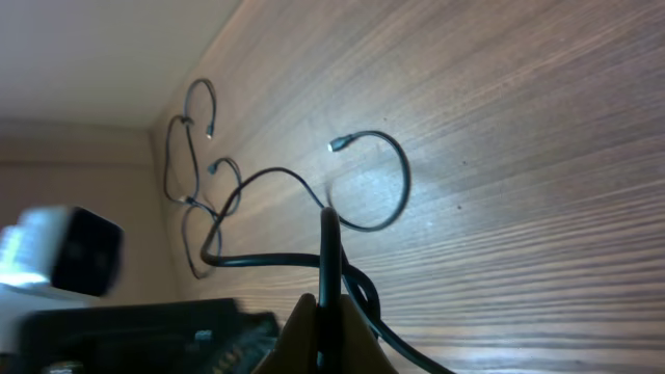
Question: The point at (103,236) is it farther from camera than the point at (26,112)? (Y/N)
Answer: N.

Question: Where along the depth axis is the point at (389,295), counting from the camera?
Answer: 43.5 cm.

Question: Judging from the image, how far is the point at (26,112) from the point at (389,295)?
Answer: 88.7 cm.

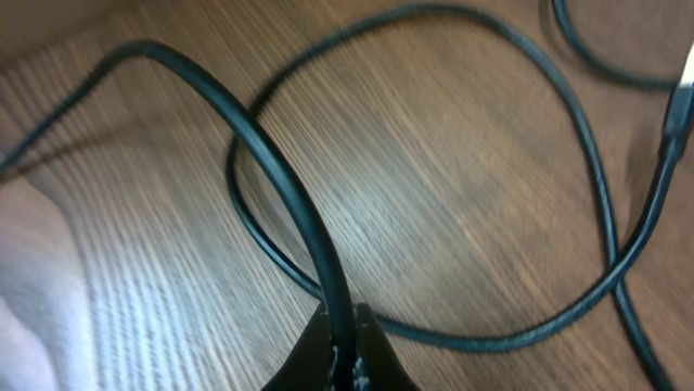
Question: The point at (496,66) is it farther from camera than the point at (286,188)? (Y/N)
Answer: Y.

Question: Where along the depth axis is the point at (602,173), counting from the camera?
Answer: 16.2 cm.

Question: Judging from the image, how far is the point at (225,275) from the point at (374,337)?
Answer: 11.8 cm.

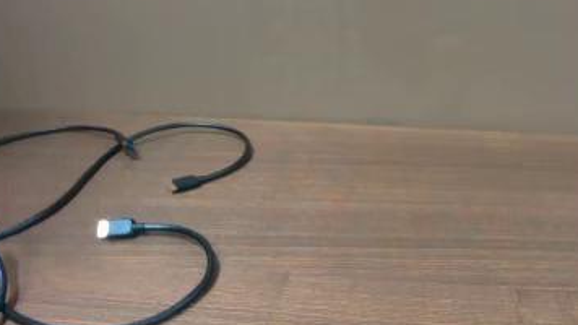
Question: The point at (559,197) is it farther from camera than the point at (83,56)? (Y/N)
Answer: N.

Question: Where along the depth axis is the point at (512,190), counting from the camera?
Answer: 47.1 cm.

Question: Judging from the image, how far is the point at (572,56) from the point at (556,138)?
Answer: 9.3 cm.

